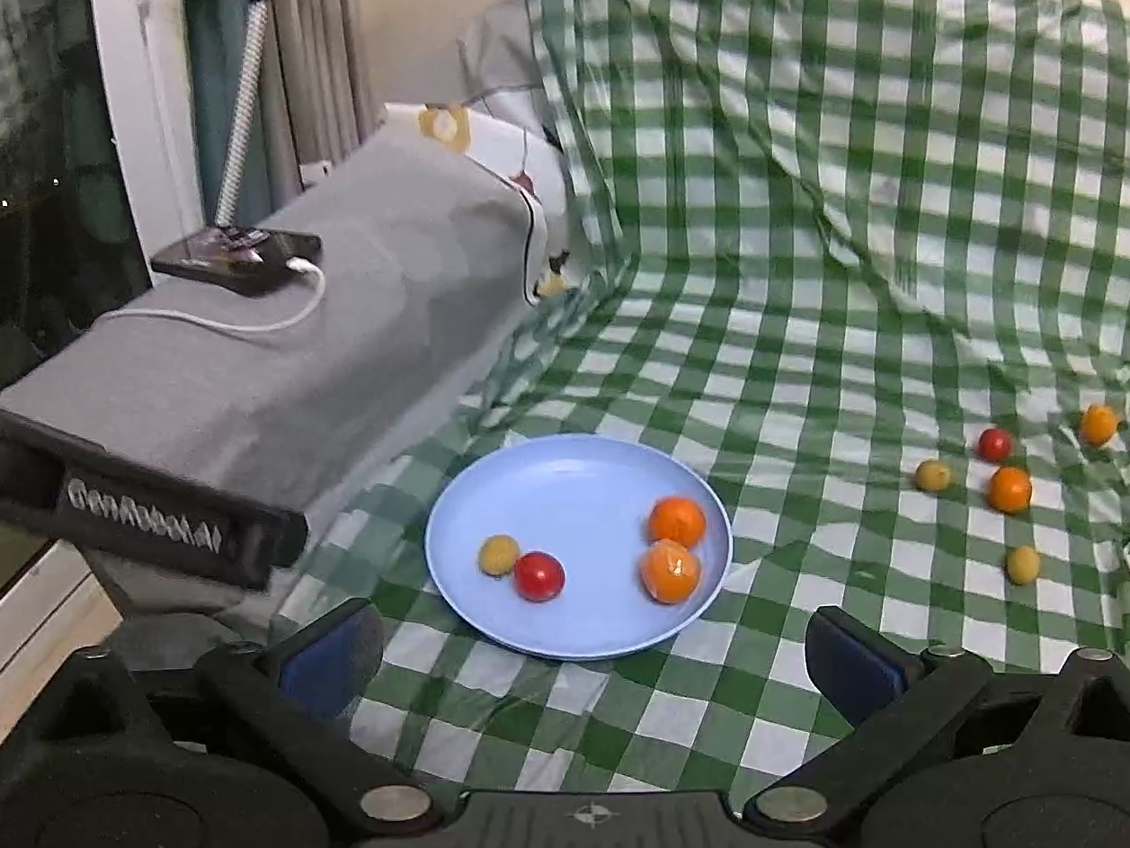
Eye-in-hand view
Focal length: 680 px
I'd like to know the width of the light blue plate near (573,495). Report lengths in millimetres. 196 millimetres.
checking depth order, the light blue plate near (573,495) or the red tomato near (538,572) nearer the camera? The red tomato.
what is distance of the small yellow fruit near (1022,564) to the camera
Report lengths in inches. 16.1 inches.
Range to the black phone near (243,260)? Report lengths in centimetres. 43.3 centimetres.
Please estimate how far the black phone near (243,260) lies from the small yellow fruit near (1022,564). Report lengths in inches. 23.9 inches.
